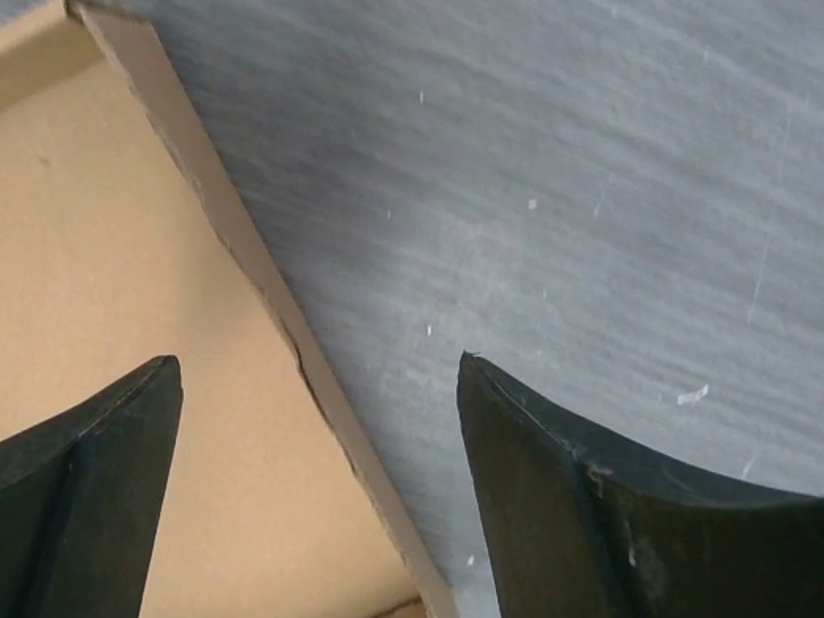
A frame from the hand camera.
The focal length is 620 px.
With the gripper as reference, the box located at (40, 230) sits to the left.
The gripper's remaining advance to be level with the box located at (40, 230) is 7.5 cm.
